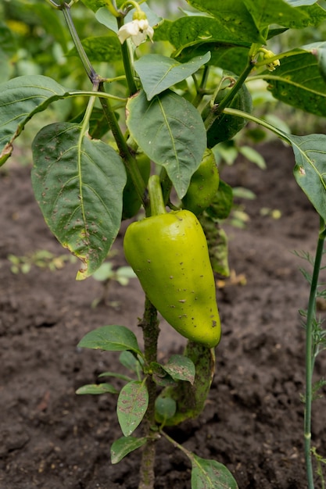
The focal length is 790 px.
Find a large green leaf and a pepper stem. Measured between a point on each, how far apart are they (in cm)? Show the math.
Large green leaf: pixel (79, 191), depth ≈ 56.8 cm
Pepper stem: pixel (155, 196), depth ≈ 59.5 cm
Gap across the image ≈ 5.5 cm
Depth gap = 59.5 - 56.8 = 2.7 cm
Distance = √(gap across the image² + depth gap²) = √(5.5² + 2.7²) = 6.1 cm
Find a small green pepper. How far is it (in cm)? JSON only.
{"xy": [175, 269], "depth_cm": 57.3}
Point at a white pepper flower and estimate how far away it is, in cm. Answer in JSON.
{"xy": [136, 31], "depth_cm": 54.2}
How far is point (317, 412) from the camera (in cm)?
82.8
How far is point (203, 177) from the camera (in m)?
0.605
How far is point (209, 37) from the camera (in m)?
0.600
